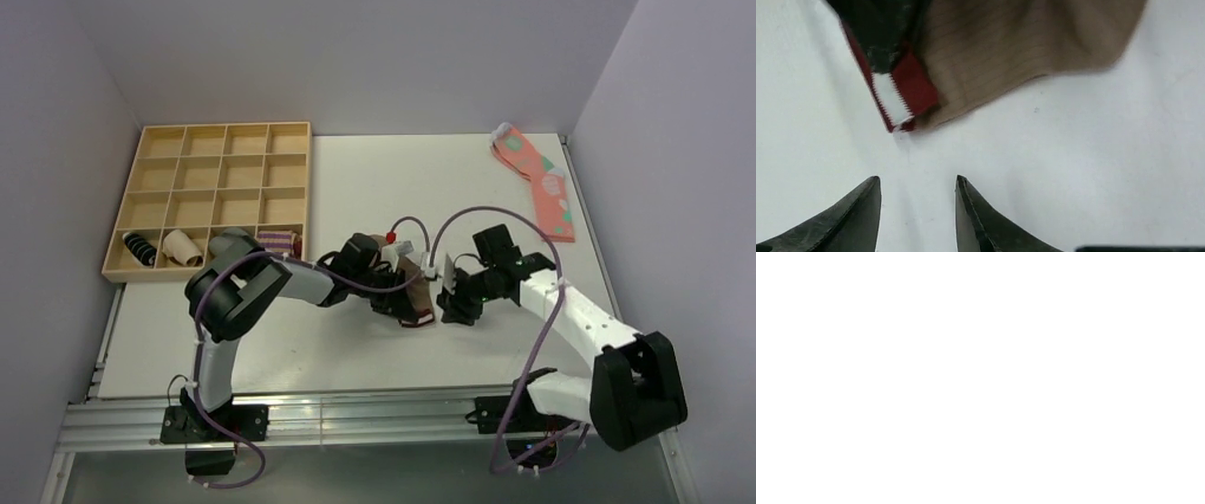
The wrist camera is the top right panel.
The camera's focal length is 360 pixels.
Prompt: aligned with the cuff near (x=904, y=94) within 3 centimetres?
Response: yes

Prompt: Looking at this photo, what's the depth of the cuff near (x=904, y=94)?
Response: 19.4 centimetres

